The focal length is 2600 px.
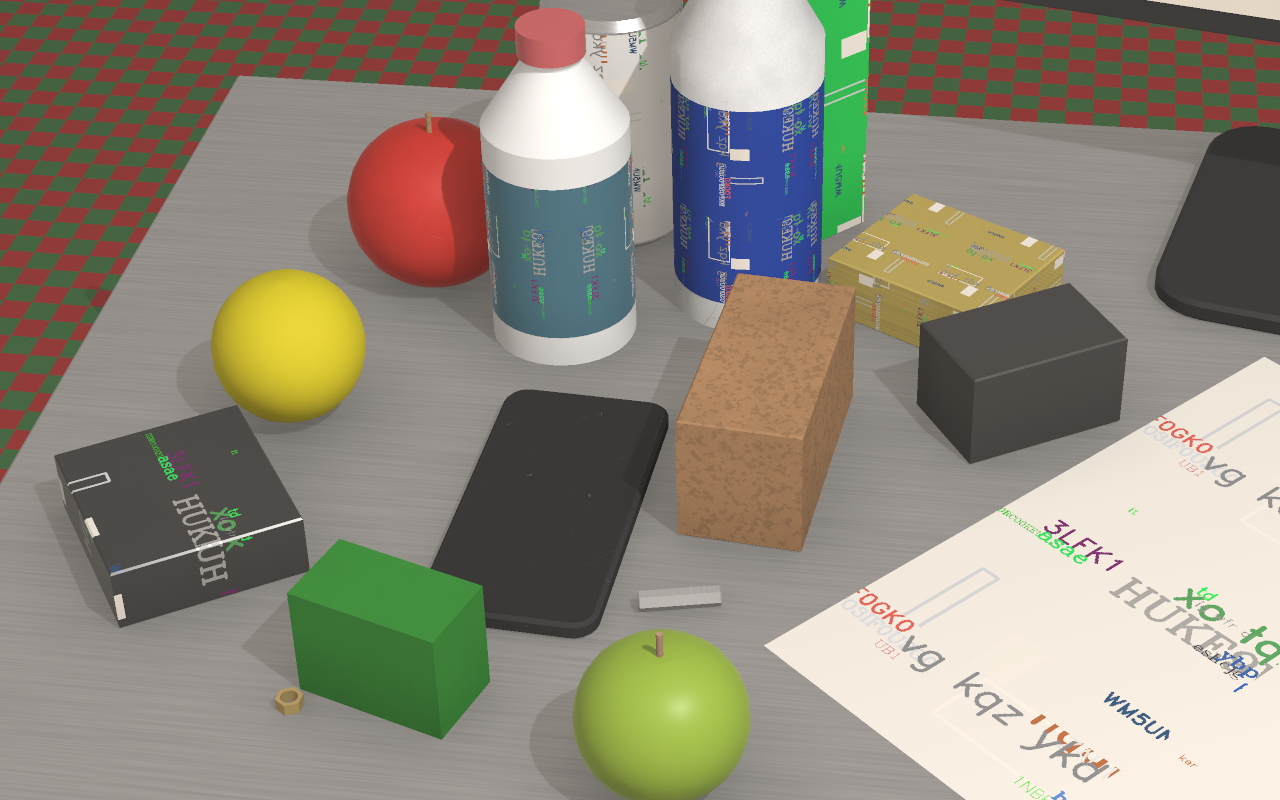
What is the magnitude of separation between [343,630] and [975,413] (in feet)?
0.947

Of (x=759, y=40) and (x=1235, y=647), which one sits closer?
(x=1235, y=647)

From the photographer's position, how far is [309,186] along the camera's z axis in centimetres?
130.0

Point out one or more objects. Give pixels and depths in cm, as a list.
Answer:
- nut (289, 696): 99.3 cm
- block (390, 637): 95.6 cm

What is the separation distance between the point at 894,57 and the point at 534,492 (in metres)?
2.326

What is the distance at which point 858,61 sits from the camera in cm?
120.3

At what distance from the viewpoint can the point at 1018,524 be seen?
3.507 feet

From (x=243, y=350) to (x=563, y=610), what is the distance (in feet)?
0.621

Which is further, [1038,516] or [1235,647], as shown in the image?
[1038,516]

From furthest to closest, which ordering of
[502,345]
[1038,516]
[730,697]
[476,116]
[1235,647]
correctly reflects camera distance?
[476,116] → [502,345] → [1038,516] → [1235,647] → [730,697]

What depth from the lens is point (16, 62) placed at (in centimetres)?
337.7

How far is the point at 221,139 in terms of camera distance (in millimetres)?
1340

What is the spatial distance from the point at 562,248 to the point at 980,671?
0.894 ft

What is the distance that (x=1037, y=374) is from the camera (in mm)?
1089

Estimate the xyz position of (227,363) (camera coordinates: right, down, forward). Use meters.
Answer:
(-0.175, -0.016, 1.105)

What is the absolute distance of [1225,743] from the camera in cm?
96.2

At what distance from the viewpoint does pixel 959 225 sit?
1.200 metres

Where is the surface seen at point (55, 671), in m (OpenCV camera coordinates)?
(-0.227, 0.106, 1.011)
